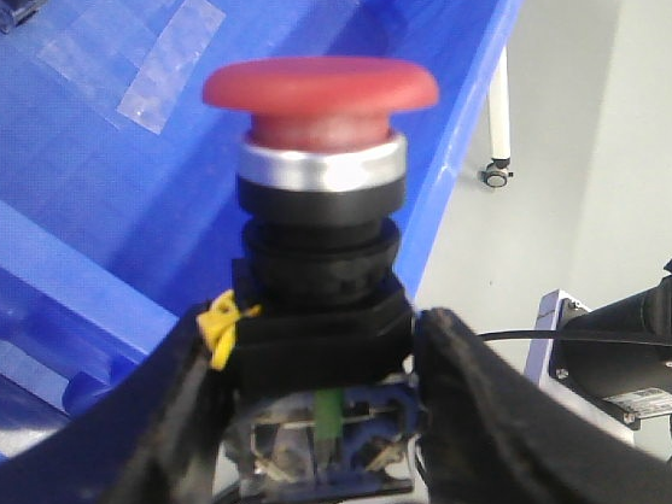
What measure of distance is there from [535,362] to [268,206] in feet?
1.501

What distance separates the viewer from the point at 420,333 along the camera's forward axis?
11.2 cm

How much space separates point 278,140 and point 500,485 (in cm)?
6.1

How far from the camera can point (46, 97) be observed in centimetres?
34.4

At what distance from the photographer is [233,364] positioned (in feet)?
0.350

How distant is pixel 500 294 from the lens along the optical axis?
1.547 metres

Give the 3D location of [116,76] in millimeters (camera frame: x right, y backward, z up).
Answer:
(-143, -376, 114)

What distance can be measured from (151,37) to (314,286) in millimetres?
355

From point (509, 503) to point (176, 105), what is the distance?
1.204 ft

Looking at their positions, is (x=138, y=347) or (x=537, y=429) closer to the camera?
(x=537, y=429)

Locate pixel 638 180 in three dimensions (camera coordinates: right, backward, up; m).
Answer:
(1.014, -2.019, 0.243)

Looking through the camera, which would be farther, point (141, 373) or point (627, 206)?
point (627, 206)

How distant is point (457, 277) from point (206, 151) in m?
1.175

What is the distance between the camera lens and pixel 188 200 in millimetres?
379

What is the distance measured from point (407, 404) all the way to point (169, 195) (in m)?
0.290

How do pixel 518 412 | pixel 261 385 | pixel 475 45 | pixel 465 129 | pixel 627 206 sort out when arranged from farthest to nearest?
pixel 627 206 > pixel 475 45 > pixel 465 129 > pixel 261 385 > pixel 518 412

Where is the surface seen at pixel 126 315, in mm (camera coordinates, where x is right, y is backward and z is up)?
(-61, -174, -18)

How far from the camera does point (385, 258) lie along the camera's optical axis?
0.112 m

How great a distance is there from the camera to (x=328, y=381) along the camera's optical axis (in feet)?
0.364

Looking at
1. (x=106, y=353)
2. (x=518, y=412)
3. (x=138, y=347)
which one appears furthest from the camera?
(x=106, y=353)

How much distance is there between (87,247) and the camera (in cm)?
33.4

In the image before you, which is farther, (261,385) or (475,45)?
(475,45)

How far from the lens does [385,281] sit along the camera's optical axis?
11.8cm
